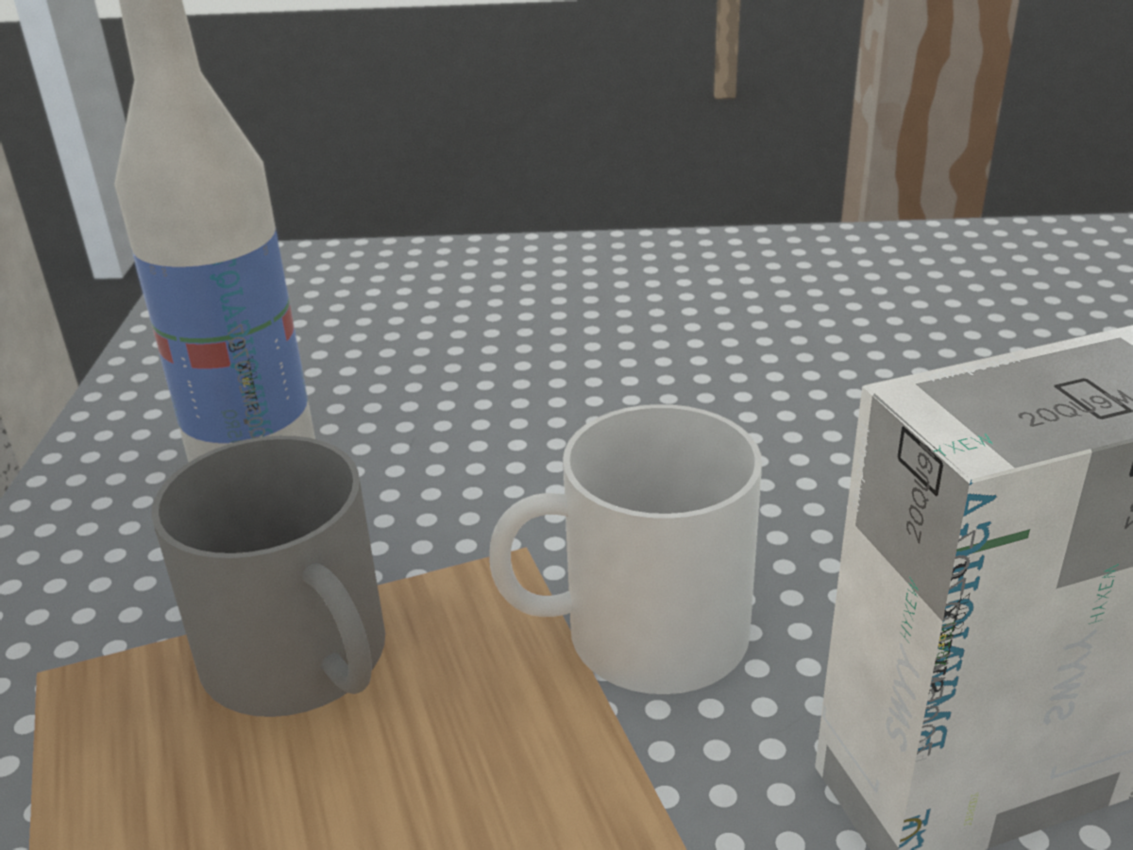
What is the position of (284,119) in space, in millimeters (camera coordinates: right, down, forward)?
(-856, -927, 3451)

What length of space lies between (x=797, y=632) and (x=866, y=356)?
283mm

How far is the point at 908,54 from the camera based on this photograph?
1806mm

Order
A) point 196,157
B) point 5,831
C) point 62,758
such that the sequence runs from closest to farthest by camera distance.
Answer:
point 5,831 → point 62,758 → point 196,157

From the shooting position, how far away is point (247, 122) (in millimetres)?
3441

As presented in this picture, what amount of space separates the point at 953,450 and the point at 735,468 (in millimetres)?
190

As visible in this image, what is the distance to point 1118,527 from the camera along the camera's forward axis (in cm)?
37.1

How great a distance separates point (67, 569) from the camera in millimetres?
620

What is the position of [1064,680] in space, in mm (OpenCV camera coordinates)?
(179, 92, 408)

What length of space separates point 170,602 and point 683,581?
27.9 centimetres

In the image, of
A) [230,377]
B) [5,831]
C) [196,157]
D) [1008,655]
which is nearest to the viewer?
[1008,655]

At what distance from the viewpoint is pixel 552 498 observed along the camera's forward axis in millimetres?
508

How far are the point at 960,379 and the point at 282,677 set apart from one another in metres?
0.318

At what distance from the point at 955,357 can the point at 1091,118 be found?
2827mm

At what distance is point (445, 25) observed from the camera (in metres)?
4.330

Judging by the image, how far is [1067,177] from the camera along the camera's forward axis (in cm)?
284.1

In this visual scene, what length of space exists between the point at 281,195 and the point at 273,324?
2.429 m

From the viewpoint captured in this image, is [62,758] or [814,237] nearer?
[62,758]

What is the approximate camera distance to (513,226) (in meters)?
2.709

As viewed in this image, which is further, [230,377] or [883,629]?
[230,377]

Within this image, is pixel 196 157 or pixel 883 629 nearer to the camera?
pixel 883 629

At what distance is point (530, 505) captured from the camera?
0.506m

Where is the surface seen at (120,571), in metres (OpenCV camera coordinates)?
(-0.242, 0.080, 0.617)
